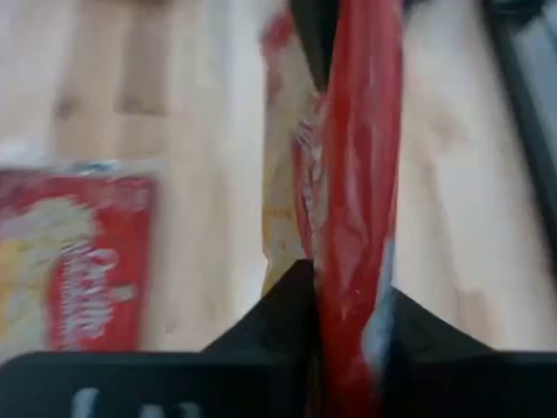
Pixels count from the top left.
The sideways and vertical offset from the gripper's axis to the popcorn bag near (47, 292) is 0.160 m to the left and 0.071 m down.
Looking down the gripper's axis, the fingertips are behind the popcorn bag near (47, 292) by 0.102 m.
